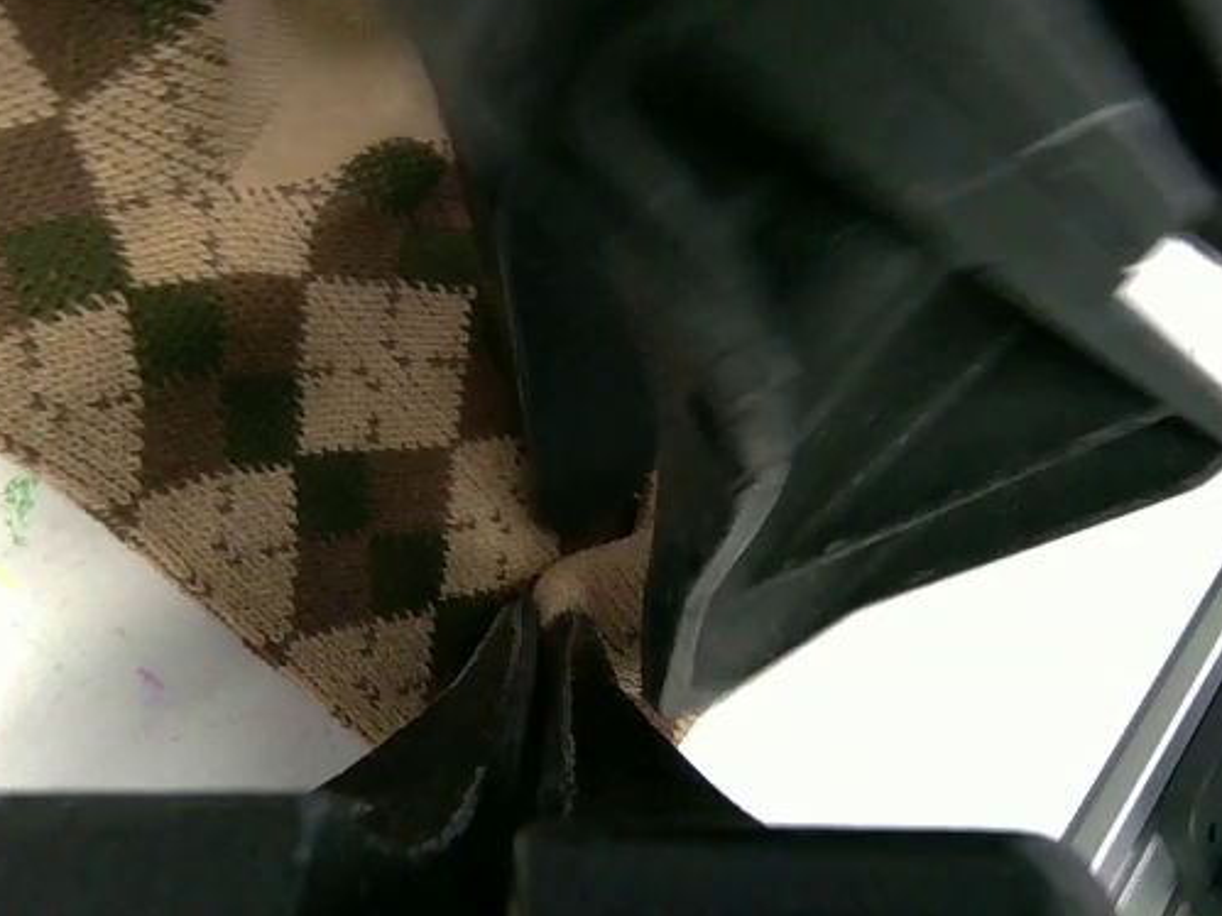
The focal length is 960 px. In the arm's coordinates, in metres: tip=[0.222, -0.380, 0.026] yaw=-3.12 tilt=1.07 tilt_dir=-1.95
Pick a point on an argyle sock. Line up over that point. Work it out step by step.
Argyle sock: pixel (179, 339)
Where the gripper would land: (553, 629)
Gap right in the picture: about -0.055 m
Gap up in the picture: about 0.038 m
Picture right, in the arm's axes = (cos(yaw), sin(yaw)) = (cos(-3.12), sin(-3.12)) = (-1.000, -0.022)
Picture up, in the arm's axes = (-sin(yaw), cos(yaw)) = (0.022, -1.000)
Move = gap right * picture right + gap up * picture up = -0.055 * (-1.000, -0.022) + 0.038 * (0.022, -1.000) = (0.056, -0.037) m
Target = tip + move = (0.222, -0.380) + (0.056, -0.037) = (0.278, -0.417) m
Distance to move = sqrt(0.056^2 + (-0.037)^2) = 0.067 m
Lined up before the move (within 0.02 m)? 0.067 >= 0.02, so no
